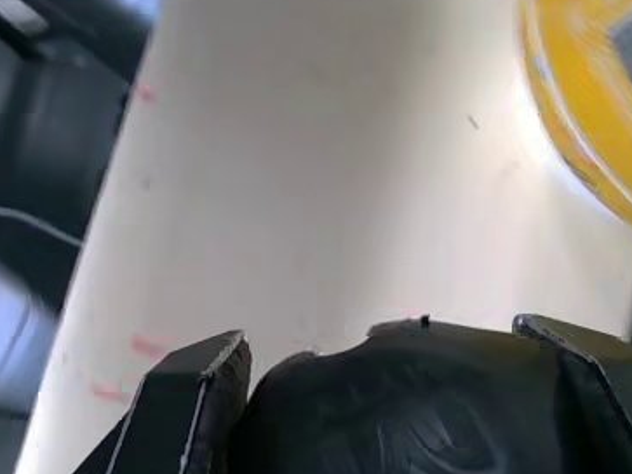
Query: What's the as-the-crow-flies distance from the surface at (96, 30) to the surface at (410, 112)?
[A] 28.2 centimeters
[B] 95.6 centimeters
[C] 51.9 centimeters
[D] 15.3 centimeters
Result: A
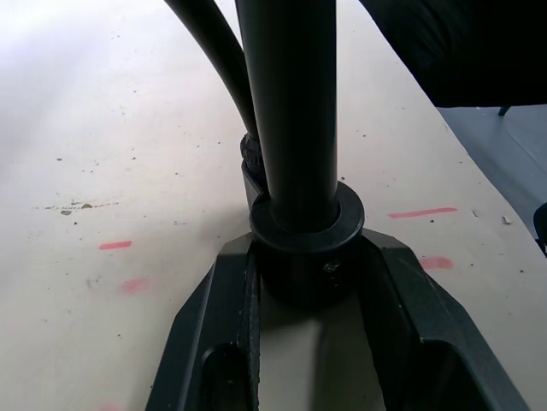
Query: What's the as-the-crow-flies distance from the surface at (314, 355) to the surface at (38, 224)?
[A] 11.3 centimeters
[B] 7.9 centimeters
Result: A
